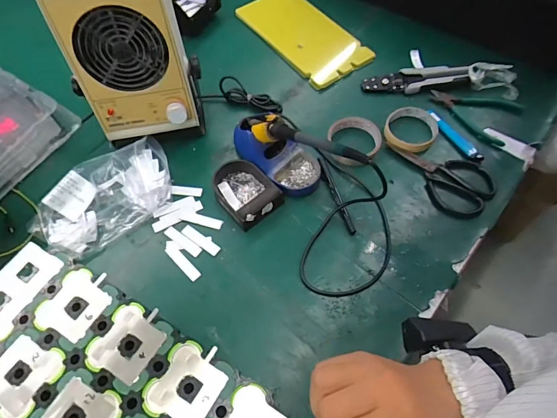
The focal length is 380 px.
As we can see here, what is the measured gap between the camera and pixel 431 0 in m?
0.671

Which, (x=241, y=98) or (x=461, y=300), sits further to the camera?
(x=461, y=300)

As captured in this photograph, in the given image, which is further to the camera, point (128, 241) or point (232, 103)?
point (232, 103)

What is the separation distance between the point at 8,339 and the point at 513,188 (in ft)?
2.129

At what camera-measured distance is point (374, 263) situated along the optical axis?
52.3cm

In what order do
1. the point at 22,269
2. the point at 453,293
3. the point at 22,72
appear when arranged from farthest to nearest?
the point at 453,293, the point at 22,72, the point at 22,269

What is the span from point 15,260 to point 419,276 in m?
0.478

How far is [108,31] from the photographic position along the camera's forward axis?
1.568ft

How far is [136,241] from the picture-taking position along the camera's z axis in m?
0.555

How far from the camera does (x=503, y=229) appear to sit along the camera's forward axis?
1188 millimetres

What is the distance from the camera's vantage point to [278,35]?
28.86 inches

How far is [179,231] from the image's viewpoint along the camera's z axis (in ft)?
1.841

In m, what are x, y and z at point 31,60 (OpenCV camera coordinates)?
(-0.562, -0.337, 0.879)

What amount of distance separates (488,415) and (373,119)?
0.467 m

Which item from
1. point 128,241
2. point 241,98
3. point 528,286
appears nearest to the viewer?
point 128,241

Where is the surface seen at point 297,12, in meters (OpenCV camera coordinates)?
(0.037, -0.380, 0.742)

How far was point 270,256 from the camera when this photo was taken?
540mm

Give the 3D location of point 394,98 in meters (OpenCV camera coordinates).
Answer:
(0.204, -0.193, 0.672)

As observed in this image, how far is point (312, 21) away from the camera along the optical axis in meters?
0.725

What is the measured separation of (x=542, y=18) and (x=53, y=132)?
30.91 inches

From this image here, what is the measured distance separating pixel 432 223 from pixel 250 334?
298 millimetres

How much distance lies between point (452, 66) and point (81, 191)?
2.061 feet

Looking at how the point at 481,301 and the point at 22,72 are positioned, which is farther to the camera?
the point at 481,301
